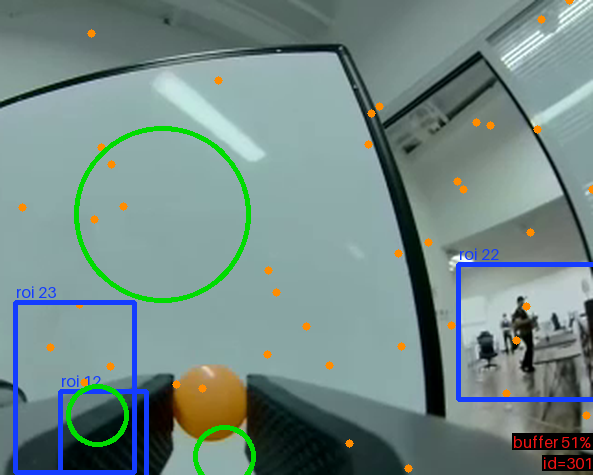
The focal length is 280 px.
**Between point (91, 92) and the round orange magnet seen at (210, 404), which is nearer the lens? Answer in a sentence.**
Between the round orange magnet seen at (210, 404) and point (91, 92), the one closer to the camera is the round orange magnet seen at (210, 404).

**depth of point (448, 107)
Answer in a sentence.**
From the lens, point (448, 107) is about 244.8cm away.

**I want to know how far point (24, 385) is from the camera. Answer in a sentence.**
Point (24, 385) lies at roughly 17.0cm from the camera.

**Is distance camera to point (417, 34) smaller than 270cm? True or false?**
True.

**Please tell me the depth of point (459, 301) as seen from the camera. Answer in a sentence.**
The distance between the lens and point (459, 301) is 277.3cm.

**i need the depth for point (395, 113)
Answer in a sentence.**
Point (395, 113) lies at roughly 147.5cm from the camera.

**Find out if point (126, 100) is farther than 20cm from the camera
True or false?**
True.

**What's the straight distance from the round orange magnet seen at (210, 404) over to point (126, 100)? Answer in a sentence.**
In the real scene, the round orange magnet seen at (210, 404) and point (126, 100) are separated by 37.6cm, point to point.

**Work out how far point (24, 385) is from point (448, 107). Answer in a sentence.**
The vector from point (24, 385) to point (448, 107) has a length of 313.6cm.

